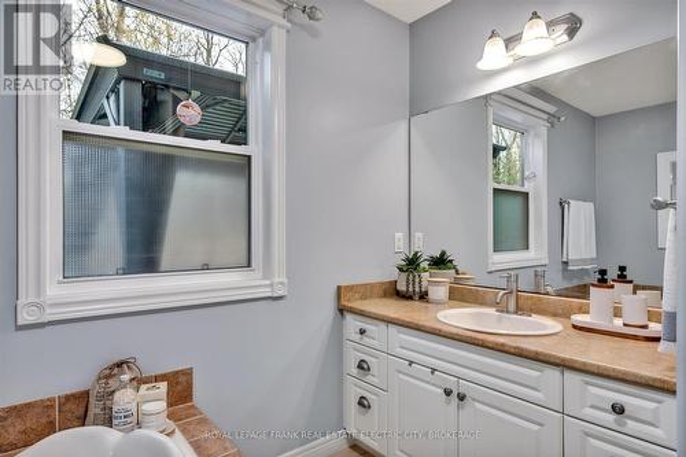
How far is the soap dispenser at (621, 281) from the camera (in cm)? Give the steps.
Opposite edges: (624, 265), (616, 302)
Physical size ~ 16.4 cm
Apparent size = sqrt((624 - 616)**2 + (302 - 265)**2) = 38 px
Focal length ~ 360 px
Depth = focal length * physical size / apparent size = 360 * 16.4 / 38 = 155.4 cm
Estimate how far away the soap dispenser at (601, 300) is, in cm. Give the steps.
Opposite edges: (601, 268), (601, 324)
Physical size ~ 22.7 cm
Apparent size = 324 - 268 = 56 px
Depth = focal length * physical size / apparent size = 360 * 22.7 / 56 = 145.9 cm
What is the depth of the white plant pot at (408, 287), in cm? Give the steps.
Opposite edges: (396, 283), (427, 283)
Physical size ~ 19.1 cm
Apparent size = 427 - 396 = 31 px
Depth = focal length * physical size / apparent size = 360 * 19.1 / 31 = 221.8 cm
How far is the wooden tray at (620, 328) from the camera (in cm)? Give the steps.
Opposite edges: (570, 321), (661, 333)
Physical size ~ 35.7 cm
Apparent size = sqrt((661 - 570)**2 + (333 - 321)**2) = 92 px
Depth = focal length * physical size / apparent size = 360 * 35.7 / 92 = 139.7 cm
